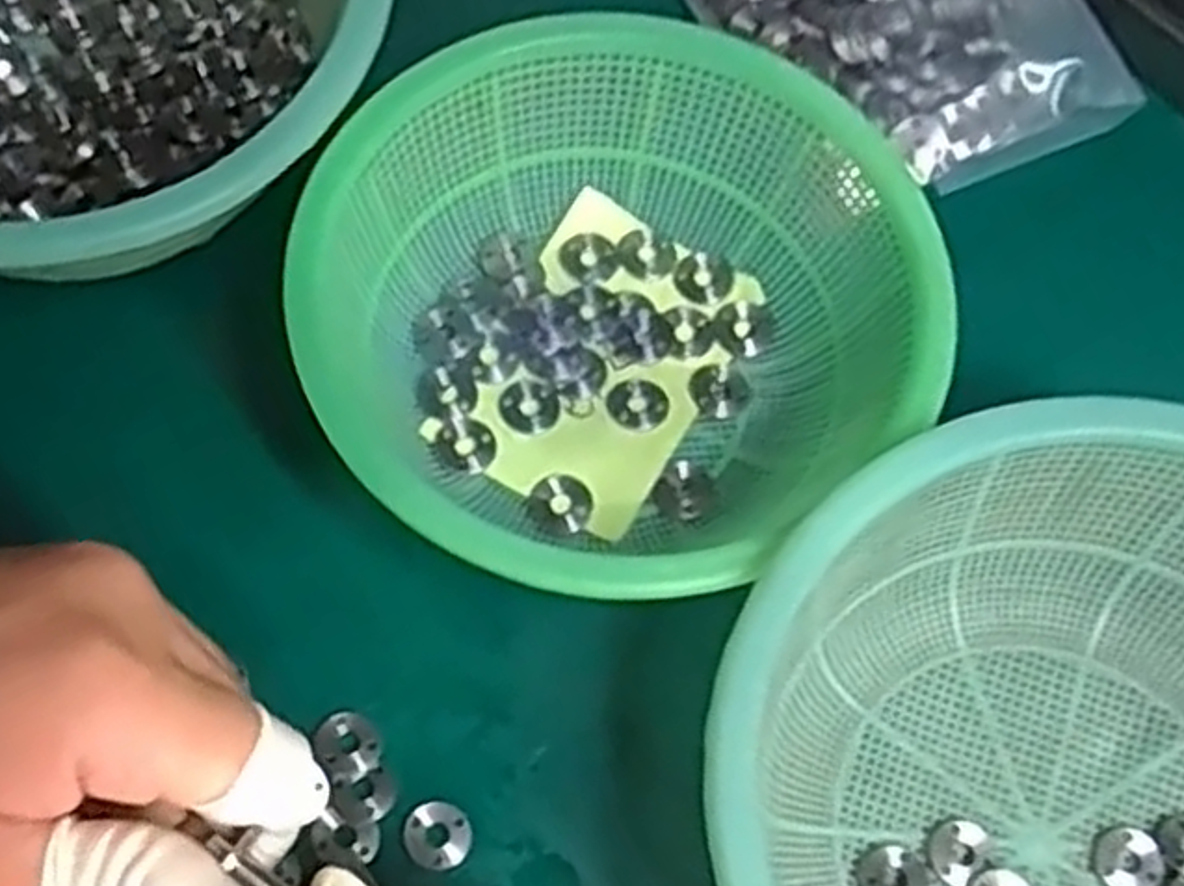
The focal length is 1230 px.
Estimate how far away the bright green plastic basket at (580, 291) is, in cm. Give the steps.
Opposite edges: (284, 304), (959, 304)
True size ~ 18.1 cm
Size in pixels = 959 - 284 = 675 px
Depth = focal length * true size / size in pixels = 1230 * 18.1 / 675 = 33.0 cm
